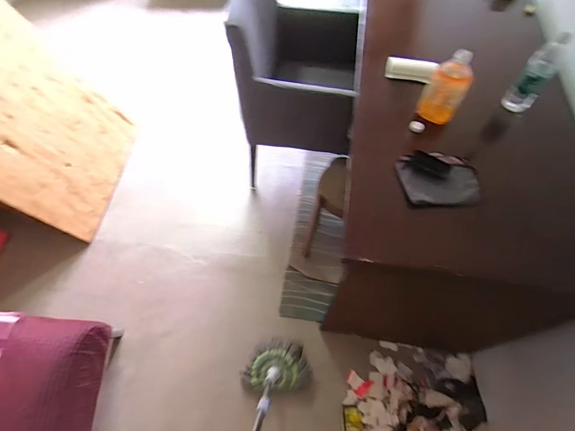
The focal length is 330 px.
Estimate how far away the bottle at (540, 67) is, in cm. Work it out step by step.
Endpoints: (567, 32), (509, 111)
Physical span ≈ 29.3 cm
Span in pixels = √((567 − 509)² + (111 − 32)²) = 98 px
Distance from the camera = focal length × physical span / span in pixels = 330 × 29.3 / 98 = 98.7 cm
